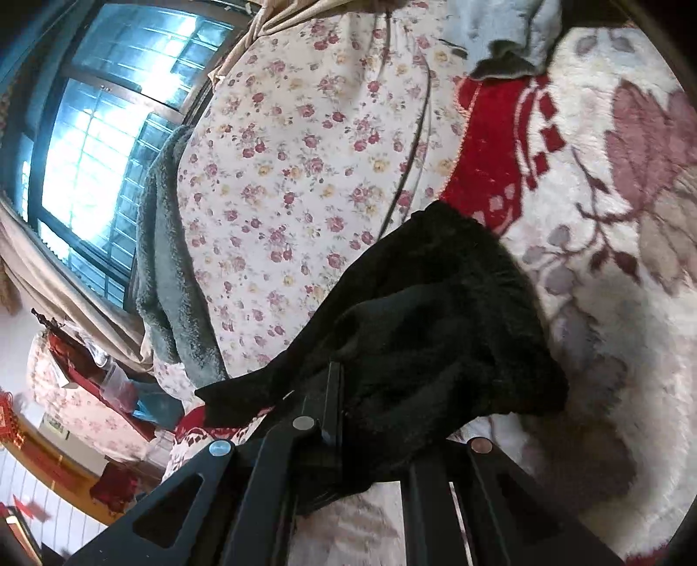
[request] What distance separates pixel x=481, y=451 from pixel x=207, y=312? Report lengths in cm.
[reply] They're about 70.2cm apart.
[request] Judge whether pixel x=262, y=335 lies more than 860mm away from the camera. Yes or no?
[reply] no
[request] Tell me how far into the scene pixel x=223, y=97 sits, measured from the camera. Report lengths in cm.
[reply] I'd estimate 39.7cm.
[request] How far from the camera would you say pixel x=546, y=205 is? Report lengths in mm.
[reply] Roughly 187mm from the viewpoint.
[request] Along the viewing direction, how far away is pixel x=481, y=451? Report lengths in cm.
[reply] It's about 6.6cm away.
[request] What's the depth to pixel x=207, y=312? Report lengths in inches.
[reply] Estimated at 25.2in.
